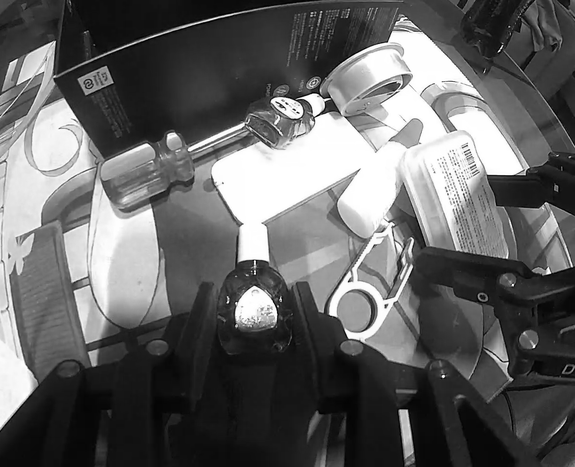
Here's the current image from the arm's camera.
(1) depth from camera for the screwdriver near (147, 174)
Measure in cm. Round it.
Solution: 12 centimeters
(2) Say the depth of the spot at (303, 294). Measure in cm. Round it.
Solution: 11 centimeters
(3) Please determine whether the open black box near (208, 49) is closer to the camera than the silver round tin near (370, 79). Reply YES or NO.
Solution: YES
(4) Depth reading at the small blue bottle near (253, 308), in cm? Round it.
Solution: 11 centimeters
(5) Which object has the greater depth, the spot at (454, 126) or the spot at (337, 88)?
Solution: The spot at (454, 126)
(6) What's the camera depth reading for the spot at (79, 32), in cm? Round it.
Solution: 12 centimeters
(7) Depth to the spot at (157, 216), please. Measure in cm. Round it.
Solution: 14 centimeters
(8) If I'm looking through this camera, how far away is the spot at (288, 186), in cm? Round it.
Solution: 15 centimeters
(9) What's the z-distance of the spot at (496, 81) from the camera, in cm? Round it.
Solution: 23 centimeters
